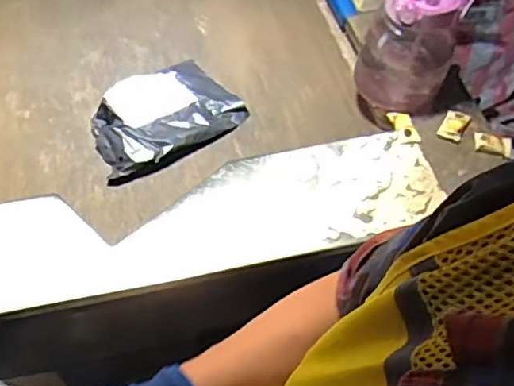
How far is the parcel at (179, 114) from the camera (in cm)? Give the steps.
Opposite edges: (103, 161), (240, 98)
True size ≈ 21.6 cm
Size in pixels = sqrt((240 - 103)^2 + (161 - 98)^2) = 151 px
Focal length ≈ 580 px
Distance from the camera = focal length * true size / size in pixels = 580 * 21.6 / 151 = 83.0 cm
